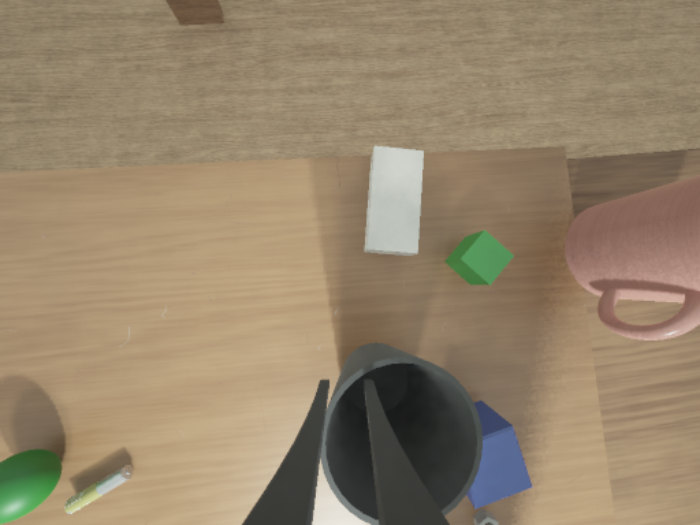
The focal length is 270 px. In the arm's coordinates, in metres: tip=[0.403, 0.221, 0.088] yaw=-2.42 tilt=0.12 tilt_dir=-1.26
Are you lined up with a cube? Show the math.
Cube: at (498, 461)
Where the gripper would land: (345, 376)
Error right in the image ≈ 0.106 m
Error up in the image ≈ -0.069 m
Image right, in the arm's axes = (cos(yaw), sin(yaw)) = (cos(-2.42), sin(-2.42)) = (-0.751, -0.661)
Image up, in the arm's axes = (-sin(yaw), cos(yaw)) = (0.661, -0.751)
Move = error right × image right + error up × image up = 0.106 × (-0.751, -0.661) + (-0.069) × (0.661, -0.751) = (-0.125, -0.018) m
Goal = tip + move = (0.403, 0.221) + (-0.125, -0.018) = (0.278, 0.203) m
Length of the move = √((-0.125)² + (-0.018)²) = 0.126 m
Lined up (within 0.02 m)? 0.126 ≥ 0.02, so no
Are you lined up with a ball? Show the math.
Ball: at (26, 481)
Where the gripper would land: (345, 376)
Error right in the image ≈ -0.207 m
Error up in the image ≈ -0.079 m
Image right, in the arm's axes = (cos(yaw), sin(yaw)) = (cos(-2.42), sin(-2.42)) = (-0.751, -0.661)
Image up, in the arm's axes = (-sin(yaw), cos(yaw)) = (0.661, -0.751)
Move = error right × image right + error up × image up = -0.207 × (-0.751, -0.661) + (-0.079) × (0.661, -0.751) = (0.103, 0.196) m
Goal = tip + move = (0.403, 0.221) + (0.103, 0.196) = (0.506, 0.417) m
Length of the move = √(0.103² + 0.196²) = 0.221 m
Lined up (within 0.02 m)? 0.221 ≥ 0.02, so no
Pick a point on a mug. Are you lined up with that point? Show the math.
Mug: at (641, 256)
Where the gripper would land: (345, 376)
Error right in the image ≈ 0.202 m
Error up in the image ≈ 0.070 m
Image right, in the arm's axes = (cos(yaw), sin(yaw)) = (cos(-2.42), sin(-2.42)) = (-0.751, -0.661)
Image up, in the arm's axes = (-sin(yaw), cos(yaw)) = (0.661, -0.751)
Move = error right × image right + error up × image up = 0.202 × (-0.751, -0.661) + 0.070 × (0.661, -0.751) = (-0.105, -0.186) m
Goal = tip + move = (0.403, 0.221) + (-0.105, -0.186) = (0.298, 0.035) m
Length of the move = √((-0.105)² + (-0.186)²) = 0.214 m
Lined up (within 0.02 m)? 0.214 ≥ 0.02, so no
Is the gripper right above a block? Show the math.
Block: at (394, 201)
Where the gripper would land: (345, 376)
Error right in the image ≈ 0.041 m
Error up in the image ≈ 0.116 m
Image right, in the arm's axes = (cos(yaw), sin(yaw)) = (cos(-2.42), sin(-2.42)) = (-0.751, -0.661)
Image up, in the arm's axes = (-sin(yaw), cos(yaw)) = (0.661, -0.751)
Move = error right × image right + error up × image up = 0.041 × (-0.751, -0.661) + 0.116 × (0.661, -0.751) = (0.046, -0.114) m
Goal = tip + move = (0.403, 0.221) + (0.046, -0.114) = (0.449, 0.107) m
Length of the move = √(0.046² + (-0.114)²) = 0.123 m
Lined up (within 0.02 m)? 0.123 ≥ 0.02, so no
